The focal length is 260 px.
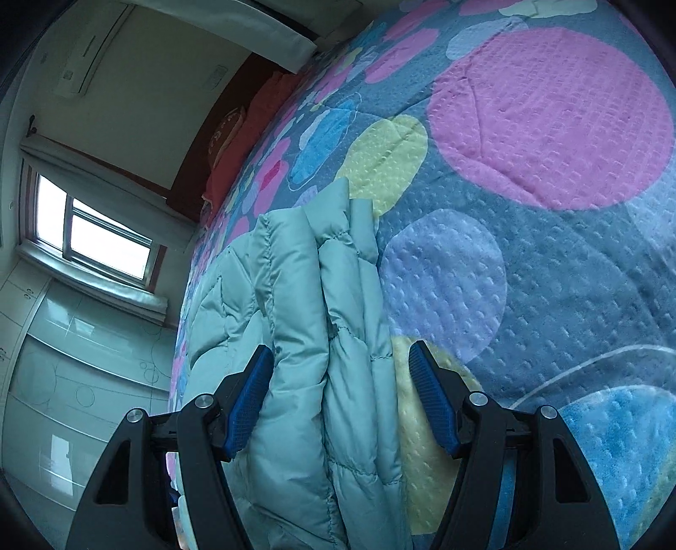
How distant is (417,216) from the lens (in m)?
0.137

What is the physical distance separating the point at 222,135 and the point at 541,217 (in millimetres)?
1479

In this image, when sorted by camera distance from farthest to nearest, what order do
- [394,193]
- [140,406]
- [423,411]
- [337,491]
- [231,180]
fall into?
[140,406]
[231,180]
[394,193]
[423,411]
[337,491]

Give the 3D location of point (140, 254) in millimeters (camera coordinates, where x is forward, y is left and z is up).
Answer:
(1907, 1922, 285)

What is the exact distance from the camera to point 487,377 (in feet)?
0.271

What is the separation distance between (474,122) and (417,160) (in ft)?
0.150

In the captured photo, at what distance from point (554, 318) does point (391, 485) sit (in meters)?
0.091

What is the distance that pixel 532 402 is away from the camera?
2.57 inches

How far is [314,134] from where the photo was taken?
1.150 feet

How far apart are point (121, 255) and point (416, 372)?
281.3 cm

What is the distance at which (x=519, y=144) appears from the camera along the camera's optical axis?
0.299 ft

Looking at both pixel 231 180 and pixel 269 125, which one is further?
pixel 231 180

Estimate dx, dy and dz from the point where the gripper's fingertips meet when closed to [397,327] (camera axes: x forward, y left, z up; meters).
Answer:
(-0.004, -0.026, 0.015)

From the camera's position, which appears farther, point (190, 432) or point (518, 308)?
point (518, 308)

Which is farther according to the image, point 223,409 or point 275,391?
point 275,391

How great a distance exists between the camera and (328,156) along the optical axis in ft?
0.883

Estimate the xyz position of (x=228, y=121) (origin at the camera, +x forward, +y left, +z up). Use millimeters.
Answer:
(1086, 607, 868)

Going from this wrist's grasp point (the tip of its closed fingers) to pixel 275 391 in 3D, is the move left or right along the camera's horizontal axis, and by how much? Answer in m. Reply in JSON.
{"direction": "left", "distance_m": 0.030}

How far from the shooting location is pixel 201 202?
1619 mm

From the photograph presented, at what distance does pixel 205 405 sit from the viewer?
69 mm

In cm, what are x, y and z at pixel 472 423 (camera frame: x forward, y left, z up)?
(6.4, -4.0, -4.2)

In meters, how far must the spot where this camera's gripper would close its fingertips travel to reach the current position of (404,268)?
0.055

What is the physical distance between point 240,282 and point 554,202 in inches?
6.76

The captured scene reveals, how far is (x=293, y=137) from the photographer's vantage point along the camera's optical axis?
1.461 feet

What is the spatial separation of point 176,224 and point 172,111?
2.761 ft

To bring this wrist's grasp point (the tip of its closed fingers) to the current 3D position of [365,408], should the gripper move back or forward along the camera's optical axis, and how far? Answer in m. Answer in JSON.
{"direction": "back", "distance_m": 0.037}

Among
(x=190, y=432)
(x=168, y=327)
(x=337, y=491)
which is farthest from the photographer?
(x=168, y=327)
